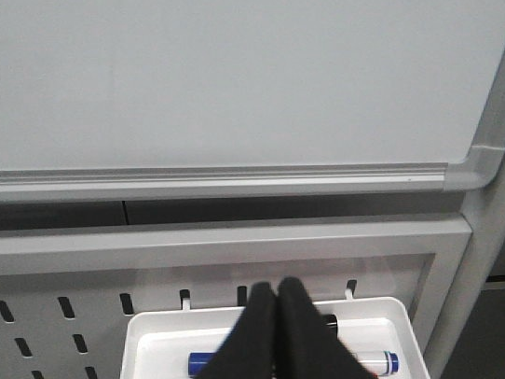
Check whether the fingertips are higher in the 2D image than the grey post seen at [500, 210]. no
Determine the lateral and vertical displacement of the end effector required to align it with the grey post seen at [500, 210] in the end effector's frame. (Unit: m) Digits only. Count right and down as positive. (0.153, 0.052)
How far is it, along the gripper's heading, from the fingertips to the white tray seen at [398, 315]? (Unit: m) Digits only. 0.220
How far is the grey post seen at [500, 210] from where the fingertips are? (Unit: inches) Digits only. 9.8
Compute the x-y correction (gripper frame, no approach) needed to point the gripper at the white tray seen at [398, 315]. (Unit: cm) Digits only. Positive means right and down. (10.1, 16.0)
